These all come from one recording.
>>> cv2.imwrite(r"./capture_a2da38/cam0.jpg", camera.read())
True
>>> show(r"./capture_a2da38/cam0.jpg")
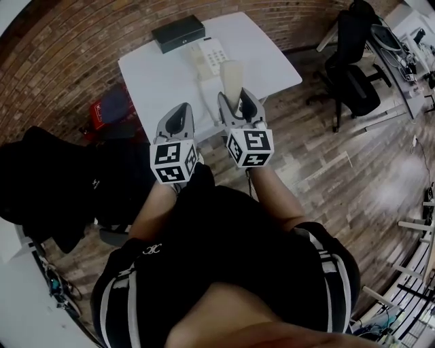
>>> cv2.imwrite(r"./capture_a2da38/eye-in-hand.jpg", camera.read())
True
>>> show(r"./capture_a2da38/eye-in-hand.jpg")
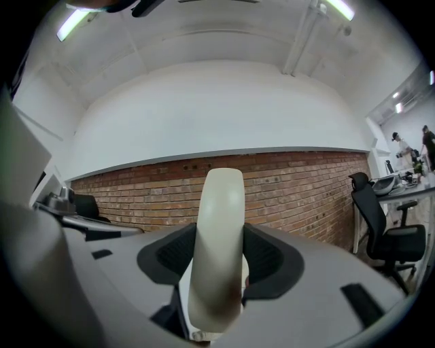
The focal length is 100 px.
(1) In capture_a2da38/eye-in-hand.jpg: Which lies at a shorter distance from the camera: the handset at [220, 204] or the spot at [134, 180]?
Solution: The handset at [220, 204].
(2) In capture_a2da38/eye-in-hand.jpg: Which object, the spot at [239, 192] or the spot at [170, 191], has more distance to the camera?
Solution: The spot at [170, 191].
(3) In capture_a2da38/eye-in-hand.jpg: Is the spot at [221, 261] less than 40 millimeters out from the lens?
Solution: Nope.
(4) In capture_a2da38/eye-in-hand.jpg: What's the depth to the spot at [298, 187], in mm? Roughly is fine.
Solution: About 776 millimeters.
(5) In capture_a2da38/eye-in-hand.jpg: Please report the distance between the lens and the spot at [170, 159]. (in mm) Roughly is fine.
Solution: About 745 millimeters.
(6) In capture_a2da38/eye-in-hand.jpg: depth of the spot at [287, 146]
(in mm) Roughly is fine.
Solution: About 730 millimeters.
